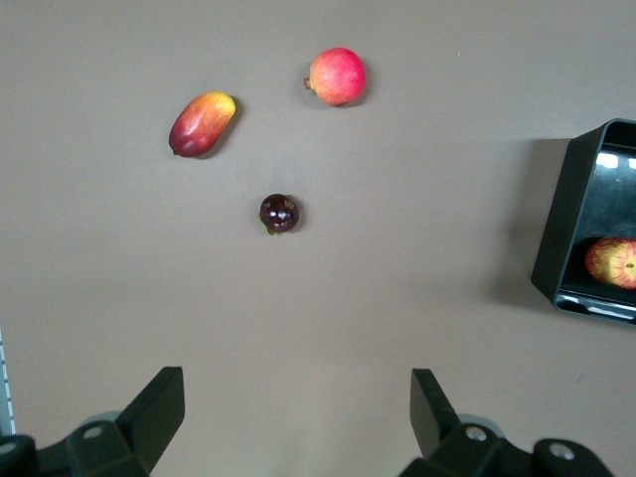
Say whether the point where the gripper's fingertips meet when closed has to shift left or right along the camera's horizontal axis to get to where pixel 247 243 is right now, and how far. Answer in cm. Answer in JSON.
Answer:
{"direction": "left", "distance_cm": 11.2}

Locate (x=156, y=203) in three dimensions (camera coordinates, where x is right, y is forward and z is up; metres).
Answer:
(-0.282, 0.657, 0.068)

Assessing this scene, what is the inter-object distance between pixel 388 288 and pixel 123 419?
20.93 inches

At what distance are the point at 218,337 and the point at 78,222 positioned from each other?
1.069ft

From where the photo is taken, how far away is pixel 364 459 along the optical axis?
0.670 metres

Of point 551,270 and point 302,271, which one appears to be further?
point 302,271

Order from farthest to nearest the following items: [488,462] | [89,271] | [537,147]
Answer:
[89,271], [537,147], [488,462]

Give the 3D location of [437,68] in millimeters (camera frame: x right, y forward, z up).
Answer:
(171, 560, 256)

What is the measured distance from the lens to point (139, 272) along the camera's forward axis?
0.681 m

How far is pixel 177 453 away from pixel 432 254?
0.600 meters

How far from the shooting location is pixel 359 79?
529mm

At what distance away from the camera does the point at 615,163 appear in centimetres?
54.4

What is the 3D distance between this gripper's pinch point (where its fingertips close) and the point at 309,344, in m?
0.502

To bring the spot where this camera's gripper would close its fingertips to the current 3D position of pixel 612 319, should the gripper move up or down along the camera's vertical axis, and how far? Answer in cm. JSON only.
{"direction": "down", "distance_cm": 4.2}

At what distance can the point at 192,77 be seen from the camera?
24.23 inches

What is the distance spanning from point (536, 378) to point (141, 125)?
76.3 cm

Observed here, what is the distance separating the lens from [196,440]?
2.344ft

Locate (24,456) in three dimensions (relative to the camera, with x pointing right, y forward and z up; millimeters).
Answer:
(-74, 96, -53)

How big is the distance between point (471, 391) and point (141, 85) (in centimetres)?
73.7

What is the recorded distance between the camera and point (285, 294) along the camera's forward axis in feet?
2.123

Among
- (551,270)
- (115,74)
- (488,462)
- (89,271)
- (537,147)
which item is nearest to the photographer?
(488,462)

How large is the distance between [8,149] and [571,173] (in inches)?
36.15

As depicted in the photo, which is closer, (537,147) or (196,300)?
(537,147)

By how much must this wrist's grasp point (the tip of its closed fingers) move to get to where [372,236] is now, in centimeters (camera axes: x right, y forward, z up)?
(9.1, 44.7, 7.3)

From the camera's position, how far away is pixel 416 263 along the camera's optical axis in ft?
1.993

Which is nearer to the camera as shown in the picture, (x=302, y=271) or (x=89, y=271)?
(x=302, y=271)

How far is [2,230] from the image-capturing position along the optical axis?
2.331 ft
